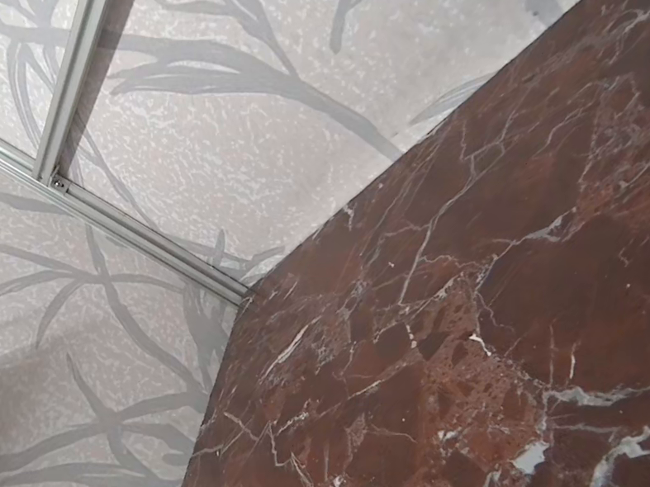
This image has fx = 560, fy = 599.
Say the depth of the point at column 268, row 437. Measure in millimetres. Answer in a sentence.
Along the camera's viewing axis, the point at column 268, row 437 is 599 mm out.
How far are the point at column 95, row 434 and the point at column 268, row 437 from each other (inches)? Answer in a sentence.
From the point at column 95, row 434 to the point at column 268, row 437 it is 12.8 in.
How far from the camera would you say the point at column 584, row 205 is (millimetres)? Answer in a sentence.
The depth of the point at column 584, row 205 is 412 mm.
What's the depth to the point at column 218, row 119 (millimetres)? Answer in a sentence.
In camera coordinates, the point at column 218, row 119 has a depth of 746 mm.
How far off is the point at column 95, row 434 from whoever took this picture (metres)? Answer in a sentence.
Looking through the camera, the point at column 95, row 434 is about 0.758 m away.
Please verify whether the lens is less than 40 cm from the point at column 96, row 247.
no
